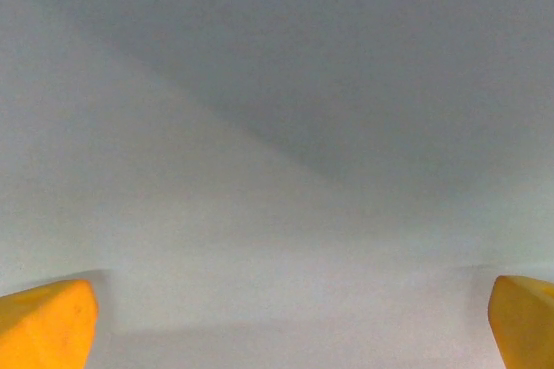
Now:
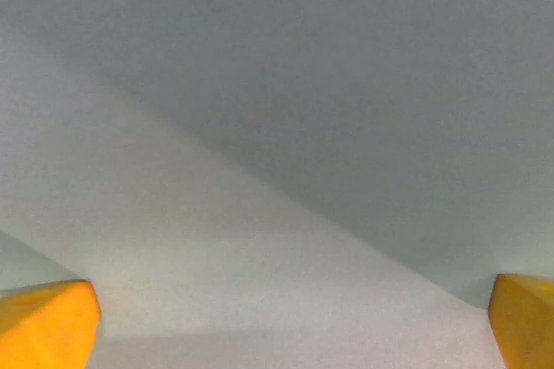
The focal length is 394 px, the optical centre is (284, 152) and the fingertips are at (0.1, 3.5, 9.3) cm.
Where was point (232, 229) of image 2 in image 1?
[233, 220]
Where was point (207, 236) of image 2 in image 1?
[209, 228]
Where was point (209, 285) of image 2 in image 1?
[209, 277]
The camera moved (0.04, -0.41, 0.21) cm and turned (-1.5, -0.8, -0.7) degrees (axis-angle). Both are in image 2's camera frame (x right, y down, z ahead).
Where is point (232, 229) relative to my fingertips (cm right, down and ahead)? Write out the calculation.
In image 1: (233, 220)
Lens distortion: small
Without the rotation = (233, 220) rotated by (1.5, 0.8, 0.7) degrees = (238, 209)
Shift in y = 209 - 229 = -20 px
Pixels from centre = 209 - 152 = 57 px
Depth = (focal length * move down - pixels from centre * move ahead) / shift = (394 * (-0.41) - 57 * 0.21) / (-20) = (-161.54 - 11.97) / (-20) = -173.51 / (-20) = 8.7 cm
Right of the camera = (x - centre x) * depth / focal length = (232 - 284) * 8.7 / 394 = -1.1 cm
Down from the camera = (y - centre y) * depth / focal length = (229 - 152) * 8.7 / 394 = 1.7 cm
From the fingertips = (right, down, depth) - fingertips = (-1.1, 1.7, 8.7) - (0.1, 3.5, 9.3) = (-1.2, -1.8, -0.6) cm
Would the fingertips close on that exact spot? no
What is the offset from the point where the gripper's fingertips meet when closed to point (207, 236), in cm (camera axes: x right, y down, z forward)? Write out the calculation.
In image 1: (209, 228)
Lens distortion: small
Without the rotation = (209, 228) rotated by (1.5, 0.8, 0.7) degrees = (214, 216)
Shift in y = 216 - 236 = -20 px
Pixels from centre = 216 - 152 = 64 px
Depth = (focal length * move down - pixels from centre * move ahead) / shift = (394 * (-0.41) - 64 * 0.21) / (-20) = (-161.54 - 13.44) / (-20) = -174.98 / (-20) = 8.7 cm
Right of the camera = (x - centre x) * depth / focal length = (207 - 284) * 8.7 / 394 = -1.7 cm
Down from the camera = (y - centre y) * depth / focal length = (236 - 152) * 8.7 / 394 = 1.9 cm
From the fingertips = (right, down, depth) - fingertips = (-1.7, 1.9, 8.7) - (0.1, 3.5, 9.3) = (-1.8, -1.6, -0.6) cm
Would the fingertips close on that exact spot? maybe
